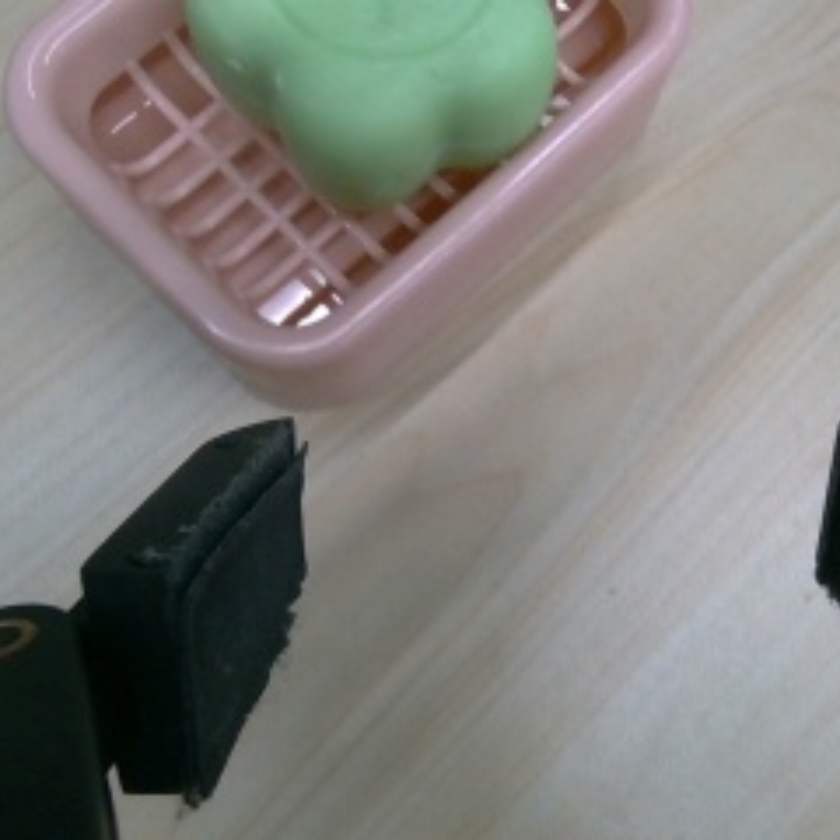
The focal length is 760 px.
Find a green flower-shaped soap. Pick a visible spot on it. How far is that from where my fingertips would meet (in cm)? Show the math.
Where the fingertips would meet: at (566, 463), depth ≈ 11.2 cm
Green flower-shaped soap: at (372, 85), depth ≈ 12.2 cm
Forward = object depth - fingertip depth = 12.2 - 11.2 = 1.0 cm
Right of the fingertips ≈ -3.0 cm
Down from the fingertips ≈ -6.0 cm
Total distance = √(forward² + right² + down²) = √(1.0² + (-3.0)² + (-6.0)²) = 6.8 cm
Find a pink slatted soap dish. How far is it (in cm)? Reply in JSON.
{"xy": [334, 330], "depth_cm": 13.5}
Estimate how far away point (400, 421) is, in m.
0.17
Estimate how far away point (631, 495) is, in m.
0.17
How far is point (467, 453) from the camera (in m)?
0.17
